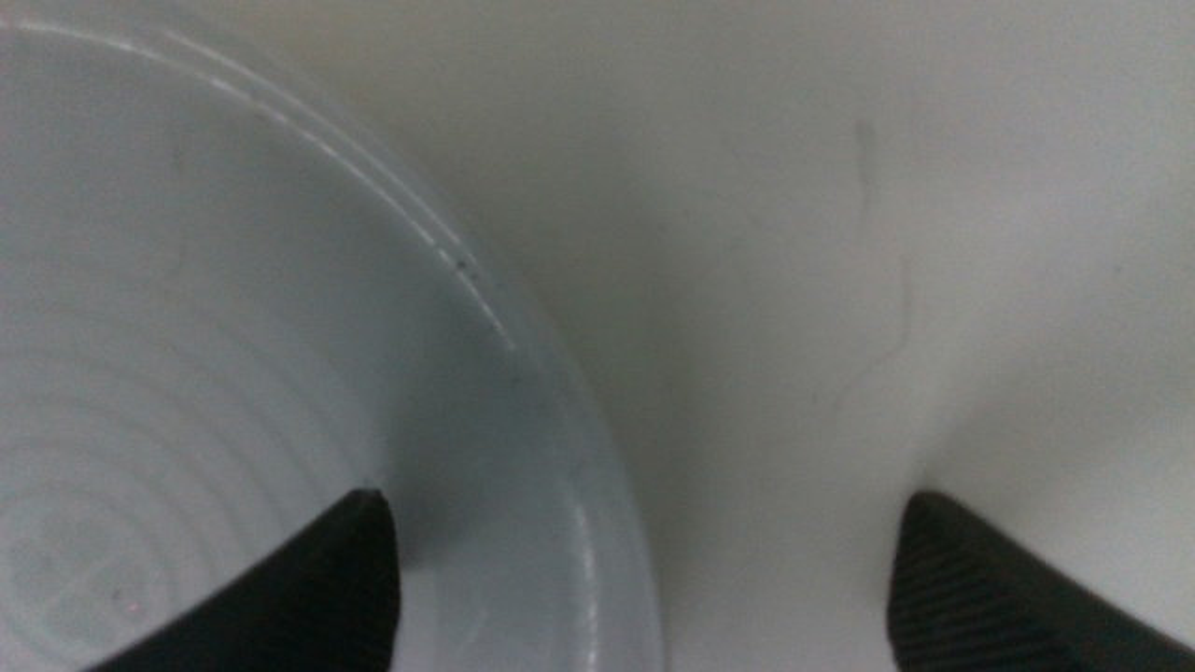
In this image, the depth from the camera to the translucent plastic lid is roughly 11.8 cm.
